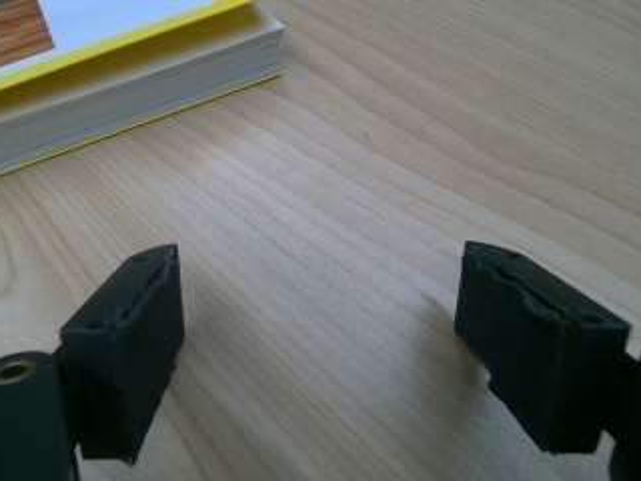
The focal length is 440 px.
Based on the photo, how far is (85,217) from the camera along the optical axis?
11.8cm

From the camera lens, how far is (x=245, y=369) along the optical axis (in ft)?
0.331

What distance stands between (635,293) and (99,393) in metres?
0.127

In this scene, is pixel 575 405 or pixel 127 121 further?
pixel 127 121

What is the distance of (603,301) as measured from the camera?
0.117 m

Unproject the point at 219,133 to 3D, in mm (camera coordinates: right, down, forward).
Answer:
(-32, -34, 137)

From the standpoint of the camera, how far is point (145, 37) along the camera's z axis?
119mm

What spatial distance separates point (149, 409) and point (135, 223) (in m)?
0.063

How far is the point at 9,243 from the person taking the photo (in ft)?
0.367

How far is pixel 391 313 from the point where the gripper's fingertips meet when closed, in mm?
22

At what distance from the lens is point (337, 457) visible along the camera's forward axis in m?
0.093

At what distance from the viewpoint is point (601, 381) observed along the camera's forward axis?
0.066 meters

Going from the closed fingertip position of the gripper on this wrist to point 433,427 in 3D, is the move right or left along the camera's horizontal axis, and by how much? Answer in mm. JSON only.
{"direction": "right", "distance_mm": 26}

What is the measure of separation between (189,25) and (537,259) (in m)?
0.121

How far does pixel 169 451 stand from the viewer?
91 mm

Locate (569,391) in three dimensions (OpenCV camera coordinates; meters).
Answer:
(0.036, 0.022, 0.067)

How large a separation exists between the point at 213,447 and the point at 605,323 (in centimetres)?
7.6

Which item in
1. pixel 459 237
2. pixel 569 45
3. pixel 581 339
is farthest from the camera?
pixel 569 45

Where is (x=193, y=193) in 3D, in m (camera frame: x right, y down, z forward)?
(-0.037, -0.014, 0.125)

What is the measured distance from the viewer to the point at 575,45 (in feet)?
0.557

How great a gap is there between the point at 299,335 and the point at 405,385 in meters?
0.027

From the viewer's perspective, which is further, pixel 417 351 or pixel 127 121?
pixel 127 121

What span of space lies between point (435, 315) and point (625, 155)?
0.086m

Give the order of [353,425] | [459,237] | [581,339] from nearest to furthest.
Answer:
[581,339] → [353,425] → [459,237]

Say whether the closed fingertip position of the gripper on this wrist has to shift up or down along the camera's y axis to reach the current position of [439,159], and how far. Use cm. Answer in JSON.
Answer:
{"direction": "up", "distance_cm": 3.1}

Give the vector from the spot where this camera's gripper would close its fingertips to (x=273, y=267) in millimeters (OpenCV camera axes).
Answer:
(-12, 1, 2)
